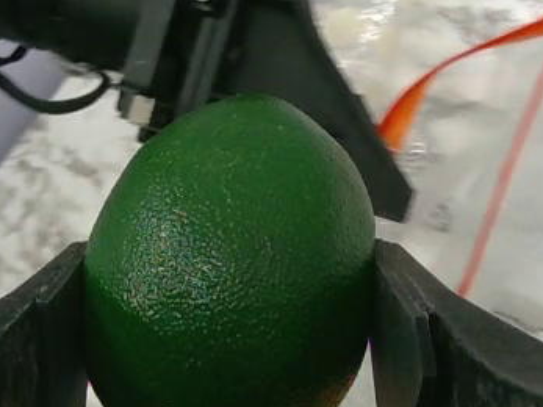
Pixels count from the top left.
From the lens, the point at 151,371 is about 11.1 cm away.
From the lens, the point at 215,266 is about 11.1 cm away.
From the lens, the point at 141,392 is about 11.3 cm away.
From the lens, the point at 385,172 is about 21.5 cm away.
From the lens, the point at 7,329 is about 9.1 cm away.
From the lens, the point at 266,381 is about 11.1 cm away.
